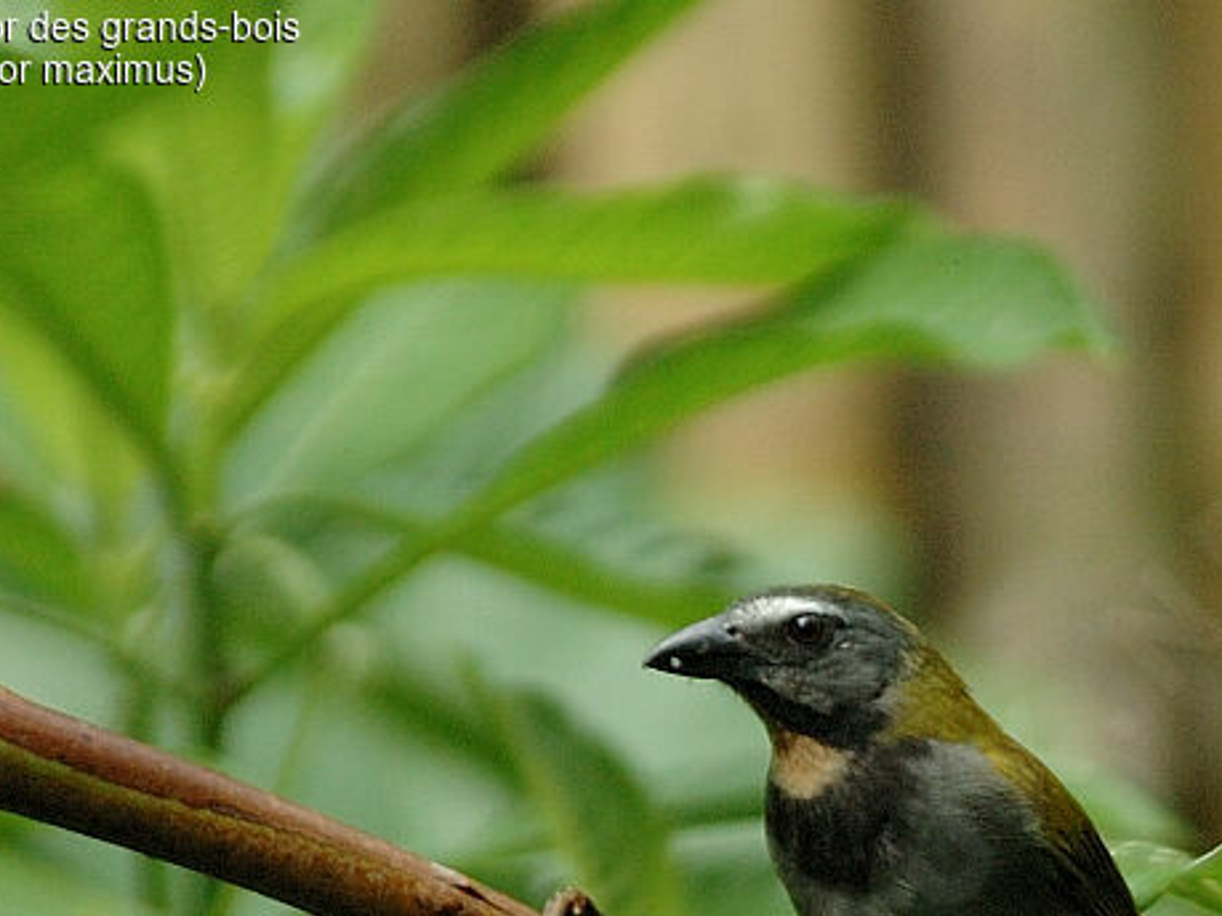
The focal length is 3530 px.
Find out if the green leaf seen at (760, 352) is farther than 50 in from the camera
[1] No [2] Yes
[1]

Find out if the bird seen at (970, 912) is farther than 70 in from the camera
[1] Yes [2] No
[2]

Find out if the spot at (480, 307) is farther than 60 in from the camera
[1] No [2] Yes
[1]

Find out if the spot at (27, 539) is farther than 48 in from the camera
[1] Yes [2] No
[2]

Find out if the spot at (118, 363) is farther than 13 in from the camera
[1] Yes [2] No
[1]

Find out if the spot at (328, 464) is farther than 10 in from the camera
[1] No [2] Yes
[2]

